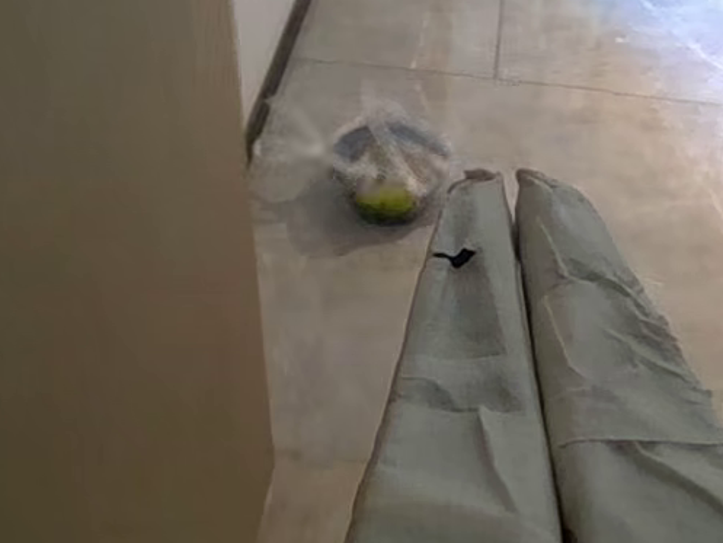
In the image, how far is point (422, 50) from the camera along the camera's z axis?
1702 millimetres

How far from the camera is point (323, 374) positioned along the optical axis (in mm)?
1165

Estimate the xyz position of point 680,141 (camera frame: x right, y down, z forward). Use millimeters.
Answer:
(524, -212, 1516)

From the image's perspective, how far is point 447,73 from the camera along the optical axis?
164.8cm

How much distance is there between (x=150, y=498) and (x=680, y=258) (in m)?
1.024

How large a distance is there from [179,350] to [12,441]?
177mm

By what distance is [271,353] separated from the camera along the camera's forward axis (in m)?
1.187

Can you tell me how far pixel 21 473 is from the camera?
12.47 inches

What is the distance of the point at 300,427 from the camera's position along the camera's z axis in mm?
1107

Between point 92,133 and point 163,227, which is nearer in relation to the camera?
point 92,133

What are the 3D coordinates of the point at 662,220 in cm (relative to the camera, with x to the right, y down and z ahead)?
(44.7, -7.5, 137.2)

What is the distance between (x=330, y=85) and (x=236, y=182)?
92.6 centimetres

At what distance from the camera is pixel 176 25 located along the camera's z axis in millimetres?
441

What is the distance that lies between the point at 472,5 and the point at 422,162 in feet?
2.102

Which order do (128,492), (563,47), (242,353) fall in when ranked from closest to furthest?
(128,492) < (242,353) < (563,47)

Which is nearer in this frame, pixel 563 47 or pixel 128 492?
pixel 128 492

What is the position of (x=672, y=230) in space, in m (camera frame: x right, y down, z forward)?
(0.457, -0.059, 1.356)

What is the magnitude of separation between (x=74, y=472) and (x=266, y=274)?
0.926m

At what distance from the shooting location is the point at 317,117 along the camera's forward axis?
61.00 inches

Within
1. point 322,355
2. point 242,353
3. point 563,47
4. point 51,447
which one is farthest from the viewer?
point 563,47

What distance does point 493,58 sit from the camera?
1682 millimetres

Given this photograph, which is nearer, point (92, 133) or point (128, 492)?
point (92, 133)

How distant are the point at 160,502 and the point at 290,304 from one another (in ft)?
2.530
